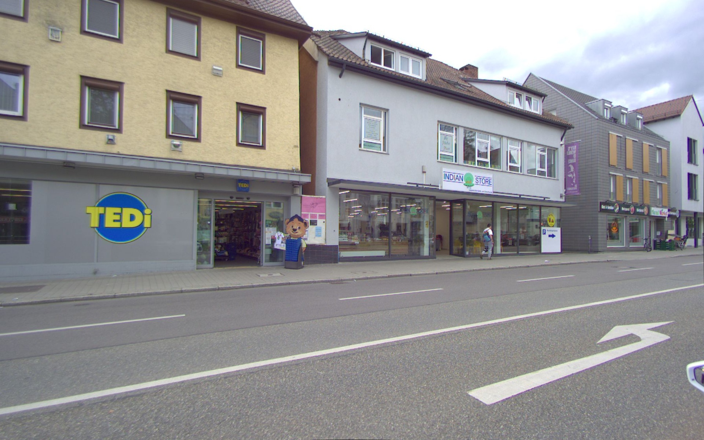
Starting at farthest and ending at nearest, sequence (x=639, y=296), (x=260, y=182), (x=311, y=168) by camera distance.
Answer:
1. (x=311, y=168)
2. (x=260, y=182)
3. (x=639, y=296)

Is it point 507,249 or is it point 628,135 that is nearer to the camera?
point 507,249

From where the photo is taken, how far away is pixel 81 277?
32.4ft

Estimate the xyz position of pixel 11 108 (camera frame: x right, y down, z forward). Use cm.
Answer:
(-956, -307, 1007)

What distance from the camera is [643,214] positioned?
28.8 metres

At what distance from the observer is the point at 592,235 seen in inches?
993

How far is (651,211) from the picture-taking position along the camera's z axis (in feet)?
95.5

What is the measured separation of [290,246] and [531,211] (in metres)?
23.2

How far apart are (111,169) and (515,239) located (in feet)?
65.0

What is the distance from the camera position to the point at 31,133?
1007 cm

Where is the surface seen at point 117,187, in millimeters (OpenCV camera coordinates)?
(-7245, -1021, 11046)

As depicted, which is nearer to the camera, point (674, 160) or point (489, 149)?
point (489, 149)

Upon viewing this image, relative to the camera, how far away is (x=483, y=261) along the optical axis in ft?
50.4

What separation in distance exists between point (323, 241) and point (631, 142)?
1078 inches

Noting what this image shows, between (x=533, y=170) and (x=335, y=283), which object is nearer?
(x=335, y=283)

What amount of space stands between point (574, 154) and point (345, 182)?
1634cm

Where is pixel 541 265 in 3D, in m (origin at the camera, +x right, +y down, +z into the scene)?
(7.58, 1.68, 14.68)

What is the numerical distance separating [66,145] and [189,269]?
484 centimetres

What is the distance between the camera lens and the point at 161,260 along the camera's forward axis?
38.1 ft

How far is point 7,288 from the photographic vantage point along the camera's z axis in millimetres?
8505

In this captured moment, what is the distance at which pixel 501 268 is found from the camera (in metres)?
13.6

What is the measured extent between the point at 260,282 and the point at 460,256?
11.1 m

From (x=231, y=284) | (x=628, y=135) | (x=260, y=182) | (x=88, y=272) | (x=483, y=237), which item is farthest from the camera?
(x=628, y=135)
